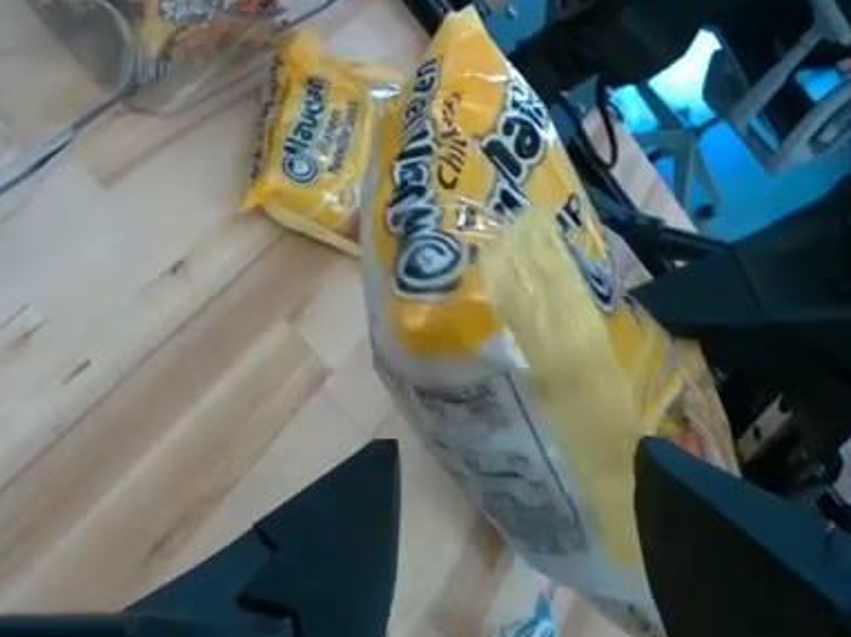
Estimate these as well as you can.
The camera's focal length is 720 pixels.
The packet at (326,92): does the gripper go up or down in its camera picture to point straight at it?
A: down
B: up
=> B
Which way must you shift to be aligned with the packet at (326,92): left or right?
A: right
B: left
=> B
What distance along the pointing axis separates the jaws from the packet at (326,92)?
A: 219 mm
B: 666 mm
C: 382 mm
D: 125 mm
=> C
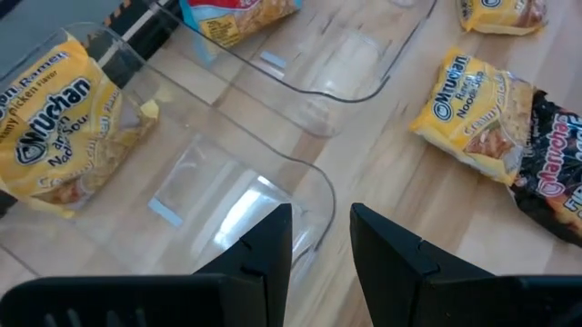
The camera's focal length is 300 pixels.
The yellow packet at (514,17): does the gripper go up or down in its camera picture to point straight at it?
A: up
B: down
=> A
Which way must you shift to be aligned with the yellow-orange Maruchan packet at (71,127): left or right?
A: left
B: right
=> A
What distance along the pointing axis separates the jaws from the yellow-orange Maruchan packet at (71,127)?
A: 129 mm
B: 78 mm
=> A
